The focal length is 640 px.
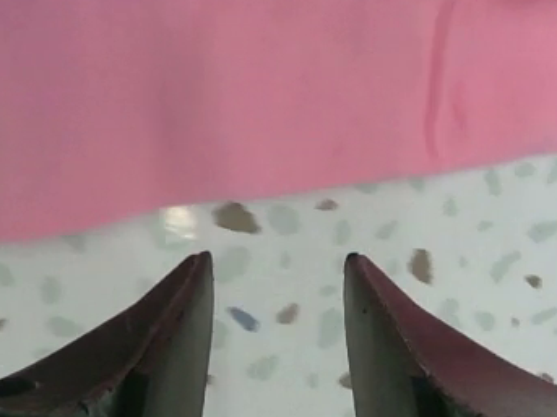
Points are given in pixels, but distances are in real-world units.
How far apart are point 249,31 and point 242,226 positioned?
7.7 cm

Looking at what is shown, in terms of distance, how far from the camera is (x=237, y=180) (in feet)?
0.821

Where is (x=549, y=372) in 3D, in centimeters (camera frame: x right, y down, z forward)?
(14.6, 8.8, 34.4)

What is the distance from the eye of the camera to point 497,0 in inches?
10.15

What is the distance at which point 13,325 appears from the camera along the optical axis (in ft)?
0.796

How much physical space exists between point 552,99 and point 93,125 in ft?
0.650

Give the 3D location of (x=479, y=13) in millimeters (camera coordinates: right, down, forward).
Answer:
(82, -79, 257)

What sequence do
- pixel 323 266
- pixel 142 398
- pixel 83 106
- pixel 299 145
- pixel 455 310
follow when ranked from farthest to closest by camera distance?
pixel 455 310
pixel 323 266
pixel 299 145
pixel 83 106
pixel 142 398

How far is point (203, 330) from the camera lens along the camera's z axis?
5.33 inches

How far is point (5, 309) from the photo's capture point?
0.786ft

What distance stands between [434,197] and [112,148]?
13.9cm

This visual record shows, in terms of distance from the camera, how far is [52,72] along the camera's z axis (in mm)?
216

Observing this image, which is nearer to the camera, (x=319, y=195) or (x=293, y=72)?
(x=293, y=72)

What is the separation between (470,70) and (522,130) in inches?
1.62

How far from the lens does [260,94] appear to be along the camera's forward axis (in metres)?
0.241

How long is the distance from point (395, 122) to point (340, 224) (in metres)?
0.049

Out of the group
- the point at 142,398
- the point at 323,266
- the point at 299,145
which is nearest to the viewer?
the point at 142,398

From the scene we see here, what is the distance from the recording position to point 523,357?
334 millimetres

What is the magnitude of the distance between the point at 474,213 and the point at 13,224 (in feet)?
0.640

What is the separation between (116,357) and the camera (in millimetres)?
87

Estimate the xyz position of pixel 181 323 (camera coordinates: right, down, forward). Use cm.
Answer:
(-1.6, 1.9, 10.4)

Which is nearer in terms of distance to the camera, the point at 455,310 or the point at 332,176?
the point at 332,176

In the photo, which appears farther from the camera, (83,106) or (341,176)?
(341,176)
